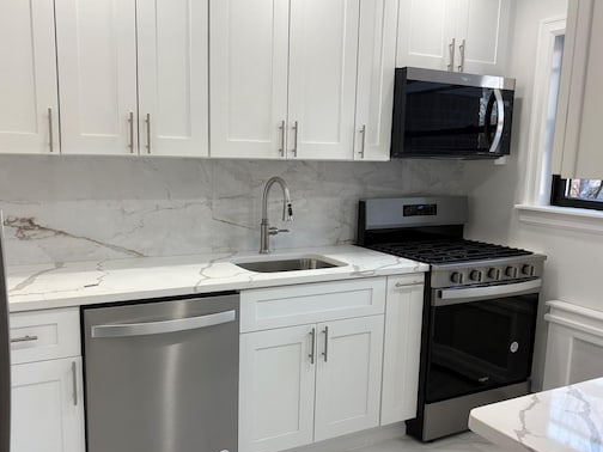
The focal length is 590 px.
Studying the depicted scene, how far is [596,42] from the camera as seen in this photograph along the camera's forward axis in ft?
2.97

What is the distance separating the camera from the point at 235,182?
2950 mm

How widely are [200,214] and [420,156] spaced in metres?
1.16

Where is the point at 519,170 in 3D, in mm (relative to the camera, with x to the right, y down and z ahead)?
(1246, -316, 3427)

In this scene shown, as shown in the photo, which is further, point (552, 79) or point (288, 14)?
point (552, 79)

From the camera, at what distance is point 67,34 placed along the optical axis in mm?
2174

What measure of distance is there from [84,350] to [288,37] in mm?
1579

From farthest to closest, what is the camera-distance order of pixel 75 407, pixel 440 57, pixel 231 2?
pixel 440 57, pixel 231 2, pixel 75 407

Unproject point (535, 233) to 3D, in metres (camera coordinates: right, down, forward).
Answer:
(1.31, 0.05, 3.36)

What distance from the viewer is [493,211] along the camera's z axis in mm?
3597

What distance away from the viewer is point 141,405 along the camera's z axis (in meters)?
2.19

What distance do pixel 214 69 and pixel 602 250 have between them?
2108 millimetres

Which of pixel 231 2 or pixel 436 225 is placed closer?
pixel 231 2

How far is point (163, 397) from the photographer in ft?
7.31

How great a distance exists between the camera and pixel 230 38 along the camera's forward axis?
8.19 ft

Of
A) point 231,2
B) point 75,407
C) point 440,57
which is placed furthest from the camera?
point 440,57

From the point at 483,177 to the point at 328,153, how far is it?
129 cm

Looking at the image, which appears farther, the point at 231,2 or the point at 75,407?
the point at 231,2

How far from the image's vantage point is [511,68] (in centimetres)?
342

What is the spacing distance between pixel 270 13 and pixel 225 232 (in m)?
1.05

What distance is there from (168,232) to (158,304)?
0.69m

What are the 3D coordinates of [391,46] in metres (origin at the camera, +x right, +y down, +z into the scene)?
(0.44, -0.88, 2.94)

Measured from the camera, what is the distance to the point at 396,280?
9.15 ft
